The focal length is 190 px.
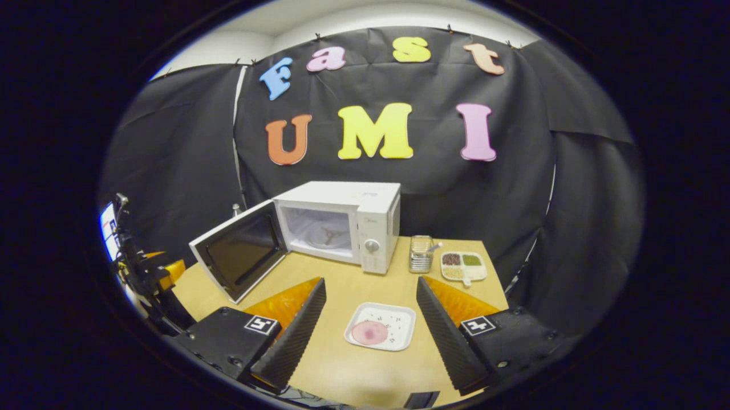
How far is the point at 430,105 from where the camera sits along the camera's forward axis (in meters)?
0.652

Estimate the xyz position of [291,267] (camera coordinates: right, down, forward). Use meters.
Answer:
(-0.276, 0.237, 0.594)

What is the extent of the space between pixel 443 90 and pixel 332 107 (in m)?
0.547

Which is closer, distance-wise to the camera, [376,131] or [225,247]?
[225,247]

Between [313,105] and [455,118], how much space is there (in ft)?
2.225

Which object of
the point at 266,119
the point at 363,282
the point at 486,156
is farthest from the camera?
the point at 266,119

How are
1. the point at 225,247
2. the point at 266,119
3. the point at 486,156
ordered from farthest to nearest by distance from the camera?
the point at 266,119
the point at 486,156
the point at 225,247

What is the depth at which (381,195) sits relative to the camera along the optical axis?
590 mm

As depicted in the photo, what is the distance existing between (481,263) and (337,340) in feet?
1.698

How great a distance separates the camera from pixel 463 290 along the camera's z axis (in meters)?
0.435

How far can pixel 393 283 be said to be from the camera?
1.673ft

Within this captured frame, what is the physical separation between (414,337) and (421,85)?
3.426 feet

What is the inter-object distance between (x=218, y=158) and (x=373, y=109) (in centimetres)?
86.2

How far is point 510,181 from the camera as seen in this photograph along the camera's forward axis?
25.31 inches

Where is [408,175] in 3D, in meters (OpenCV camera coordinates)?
(0.185, -0.182, 0.791)

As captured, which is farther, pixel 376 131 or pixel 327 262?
pixel 376 131

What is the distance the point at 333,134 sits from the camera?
0.804m

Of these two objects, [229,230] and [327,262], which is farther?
[327,262]

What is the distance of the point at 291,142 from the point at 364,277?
0.810 metres

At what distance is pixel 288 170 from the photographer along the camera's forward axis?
89.9 cm

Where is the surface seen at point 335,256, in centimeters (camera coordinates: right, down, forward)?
(-11.3, 18.5, 62.1)

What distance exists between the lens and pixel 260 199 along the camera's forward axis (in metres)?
1.074

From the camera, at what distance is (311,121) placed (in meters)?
0.772
